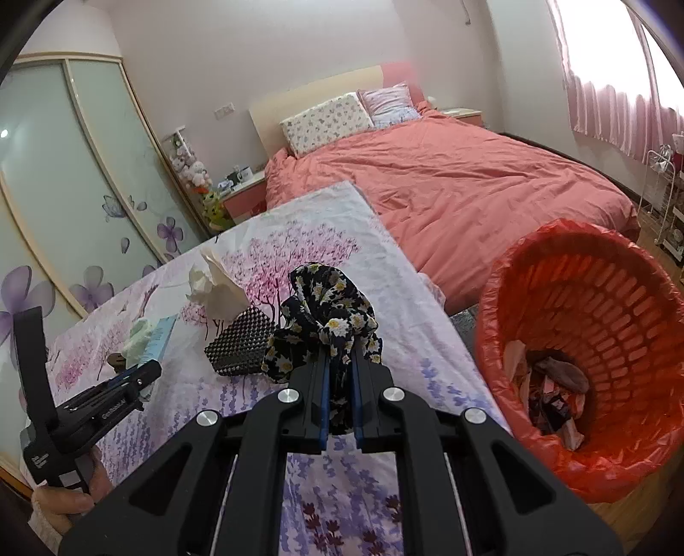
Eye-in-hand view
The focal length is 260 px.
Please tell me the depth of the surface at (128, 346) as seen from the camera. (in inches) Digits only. 10.0
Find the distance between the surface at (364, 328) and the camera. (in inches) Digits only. 4.7
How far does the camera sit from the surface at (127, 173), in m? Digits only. 1.250
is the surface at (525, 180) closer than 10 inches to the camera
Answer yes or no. No.
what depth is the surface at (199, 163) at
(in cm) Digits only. 180.9
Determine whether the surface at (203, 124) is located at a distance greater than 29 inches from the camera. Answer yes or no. Yes.
